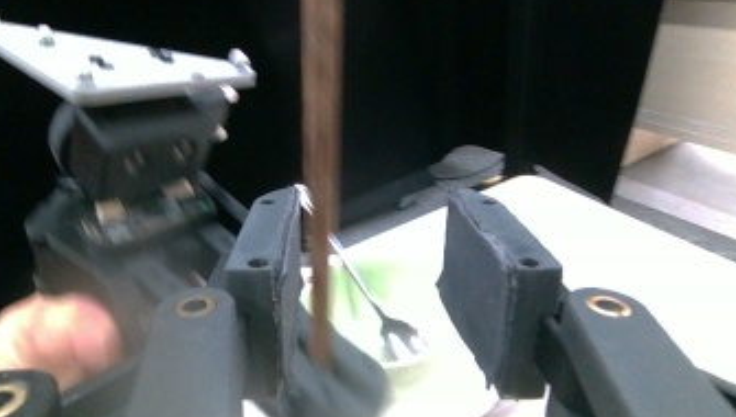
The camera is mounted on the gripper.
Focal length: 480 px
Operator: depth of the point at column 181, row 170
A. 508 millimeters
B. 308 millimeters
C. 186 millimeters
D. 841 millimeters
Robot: C
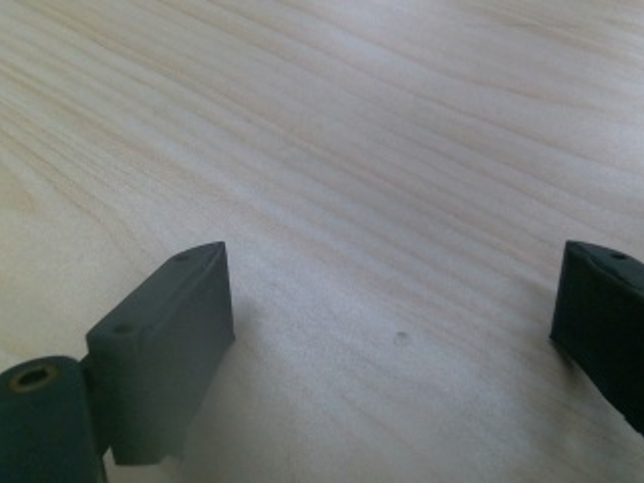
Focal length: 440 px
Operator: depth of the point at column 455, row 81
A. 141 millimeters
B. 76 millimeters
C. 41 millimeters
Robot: A
